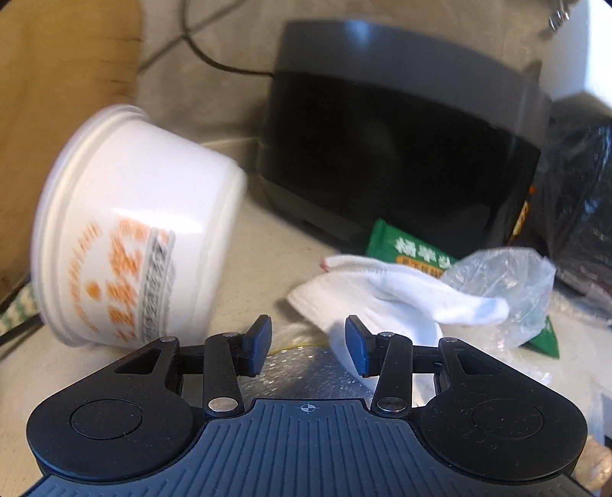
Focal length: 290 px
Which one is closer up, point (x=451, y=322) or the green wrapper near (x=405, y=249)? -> point (x=451, y=322)
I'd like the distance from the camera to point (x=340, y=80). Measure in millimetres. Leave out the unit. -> 218
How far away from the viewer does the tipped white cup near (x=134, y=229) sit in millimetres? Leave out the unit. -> 91
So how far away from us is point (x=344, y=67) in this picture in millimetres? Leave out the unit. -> 210
